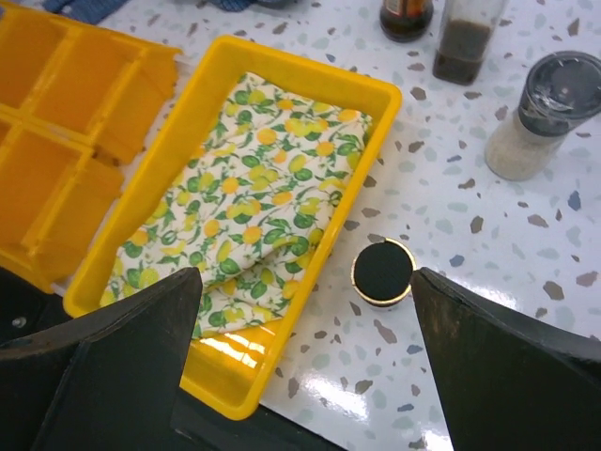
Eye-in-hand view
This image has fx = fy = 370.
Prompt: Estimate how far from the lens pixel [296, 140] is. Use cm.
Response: around 43.7 cm

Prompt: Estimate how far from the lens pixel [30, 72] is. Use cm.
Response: around 54.7 cm

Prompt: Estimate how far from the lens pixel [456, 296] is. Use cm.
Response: around 10.8 cm

